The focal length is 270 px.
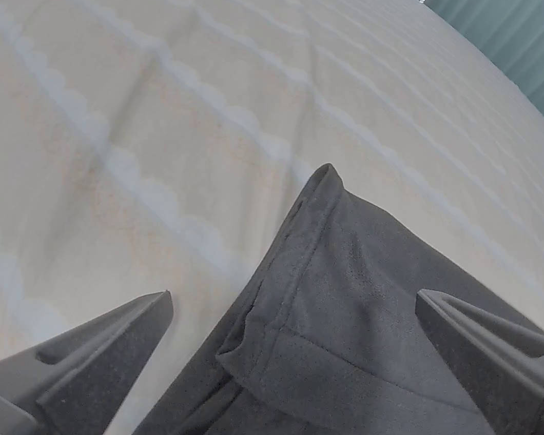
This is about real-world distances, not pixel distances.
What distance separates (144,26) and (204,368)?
23.9cm

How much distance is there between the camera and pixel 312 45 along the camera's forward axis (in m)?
0.241

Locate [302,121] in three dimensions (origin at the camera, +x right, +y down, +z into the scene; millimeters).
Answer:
(22, -71, 186)

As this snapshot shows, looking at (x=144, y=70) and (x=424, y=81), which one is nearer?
(x=144, y=70)

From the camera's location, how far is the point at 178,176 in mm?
139

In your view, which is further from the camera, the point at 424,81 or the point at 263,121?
the point at 424,81

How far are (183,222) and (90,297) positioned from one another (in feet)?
0.178

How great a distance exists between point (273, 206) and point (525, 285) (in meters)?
0.272

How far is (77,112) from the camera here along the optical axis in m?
0.126

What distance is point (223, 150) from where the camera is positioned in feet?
0.508

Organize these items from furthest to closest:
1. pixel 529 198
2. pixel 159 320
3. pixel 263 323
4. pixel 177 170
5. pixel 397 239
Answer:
pixel 529 198 > pixel 397 239 > pixel 177 170 > pixel 263 323 > pixel 159 320

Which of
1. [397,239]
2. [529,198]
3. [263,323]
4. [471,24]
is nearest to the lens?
[263,323]

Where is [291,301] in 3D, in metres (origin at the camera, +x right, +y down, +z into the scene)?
(0.009, 0.040, 0.125)

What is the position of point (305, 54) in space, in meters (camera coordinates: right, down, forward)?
(0.031, -0.159, 0.228)

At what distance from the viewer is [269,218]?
14.7cm

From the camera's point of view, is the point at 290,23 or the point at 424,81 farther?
the point at 424,81

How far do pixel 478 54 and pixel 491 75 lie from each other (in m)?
0.196

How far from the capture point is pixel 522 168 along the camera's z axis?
325 millimetres

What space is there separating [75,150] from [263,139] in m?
0.110

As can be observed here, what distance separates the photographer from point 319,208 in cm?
15.4

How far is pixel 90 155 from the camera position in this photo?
122 millimetres

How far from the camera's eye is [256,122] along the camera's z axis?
17.2cm
